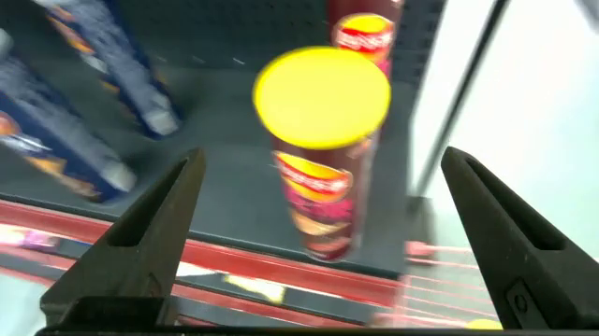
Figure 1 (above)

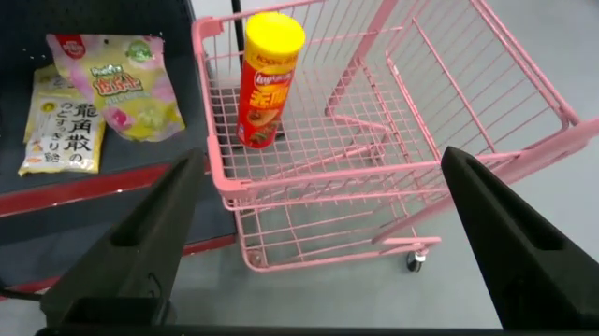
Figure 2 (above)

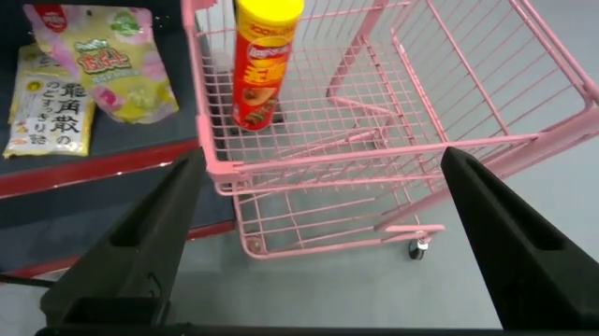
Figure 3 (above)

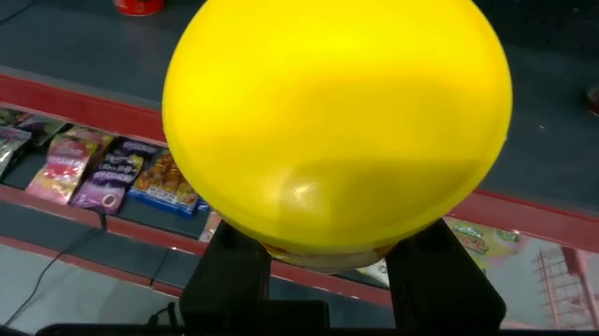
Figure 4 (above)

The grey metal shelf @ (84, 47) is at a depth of 396 millimetres.
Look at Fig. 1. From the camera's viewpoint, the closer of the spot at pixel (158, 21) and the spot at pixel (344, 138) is the spot at pixel (344, 138).
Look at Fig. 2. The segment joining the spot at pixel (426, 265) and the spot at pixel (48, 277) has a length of 1161 millimetres.
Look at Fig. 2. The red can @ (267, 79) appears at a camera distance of 373 millimetres.
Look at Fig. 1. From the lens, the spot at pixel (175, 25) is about 488 millimetres away.
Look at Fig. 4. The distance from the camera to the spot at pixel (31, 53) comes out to 384 millimetres.
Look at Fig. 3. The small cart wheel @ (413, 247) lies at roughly 1004 millimetres from the camera.
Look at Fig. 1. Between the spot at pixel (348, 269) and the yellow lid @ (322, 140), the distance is 213 millimetres.
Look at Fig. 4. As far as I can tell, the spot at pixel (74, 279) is 1088 millimetres from the camera.
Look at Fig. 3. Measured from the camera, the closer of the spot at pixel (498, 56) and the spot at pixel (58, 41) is the spot at pixel (58, 41).
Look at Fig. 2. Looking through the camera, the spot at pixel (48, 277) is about 870 millimetres away.
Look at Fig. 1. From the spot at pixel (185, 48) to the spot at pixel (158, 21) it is 56 millimetres.
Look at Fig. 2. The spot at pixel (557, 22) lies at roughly 1885 millimetres from the camera.
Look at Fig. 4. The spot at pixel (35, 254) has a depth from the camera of 1118 millimetres.
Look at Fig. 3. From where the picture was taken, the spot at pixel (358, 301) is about 968 millimetres away.
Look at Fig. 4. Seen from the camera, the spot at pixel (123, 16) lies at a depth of 444 millimetres.
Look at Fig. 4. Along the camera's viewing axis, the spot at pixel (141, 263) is 1029 millimetres out.
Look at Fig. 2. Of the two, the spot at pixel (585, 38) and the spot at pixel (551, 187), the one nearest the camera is the spot at pixel (551, 187).
